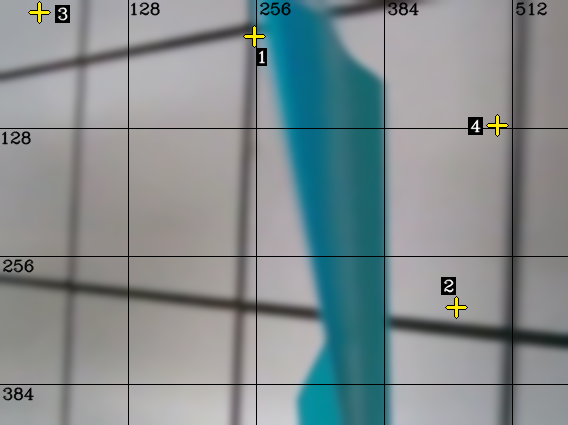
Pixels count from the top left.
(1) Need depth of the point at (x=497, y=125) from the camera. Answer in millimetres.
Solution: Around 185 mm
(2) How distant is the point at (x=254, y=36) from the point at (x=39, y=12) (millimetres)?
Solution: Around 139 mm
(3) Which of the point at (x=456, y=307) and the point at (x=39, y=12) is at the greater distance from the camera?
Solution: The point at (x=39, y=12)
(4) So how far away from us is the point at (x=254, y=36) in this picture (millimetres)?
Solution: Around 244 mm
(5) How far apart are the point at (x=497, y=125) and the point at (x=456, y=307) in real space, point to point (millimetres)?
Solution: Around 54 mm
